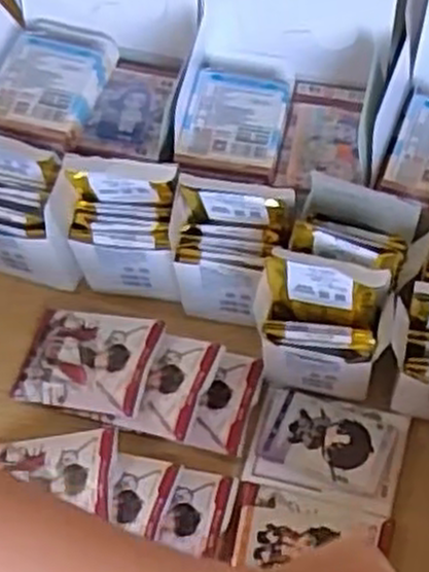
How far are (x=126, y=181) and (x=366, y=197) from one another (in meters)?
0.16

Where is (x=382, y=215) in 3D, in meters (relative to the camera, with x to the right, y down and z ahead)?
(0.113, -0.047, 0.537)

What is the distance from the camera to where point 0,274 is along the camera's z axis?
2.151ft

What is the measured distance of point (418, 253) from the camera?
1.719 ft

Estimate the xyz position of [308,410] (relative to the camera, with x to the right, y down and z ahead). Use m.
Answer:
(0.066, 0.088, 0.557)

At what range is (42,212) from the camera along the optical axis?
573 mm

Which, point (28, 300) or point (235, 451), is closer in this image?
point (235, 451)

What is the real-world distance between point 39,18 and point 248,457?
364 mm

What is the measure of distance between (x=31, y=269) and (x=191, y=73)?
185 mm

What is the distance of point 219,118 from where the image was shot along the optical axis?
1.888 ft

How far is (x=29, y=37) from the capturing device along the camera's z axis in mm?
628

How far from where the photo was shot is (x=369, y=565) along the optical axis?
353 millimetres

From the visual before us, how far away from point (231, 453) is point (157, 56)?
0.988 ft

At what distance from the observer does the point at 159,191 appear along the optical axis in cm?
56.7

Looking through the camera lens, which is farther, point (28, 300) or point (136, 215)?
point (28, 300)

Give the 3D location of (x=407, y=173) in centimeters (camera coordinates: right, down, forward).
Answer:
(13.1, -7.5, 53.9)

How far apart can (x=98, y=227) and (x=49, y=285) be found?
91 millimetres

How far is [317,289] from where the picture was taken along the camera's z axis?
507 mm

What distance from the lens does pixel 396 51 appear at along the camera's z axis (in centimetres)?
55.3

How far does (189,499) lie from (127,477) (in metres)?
0.04
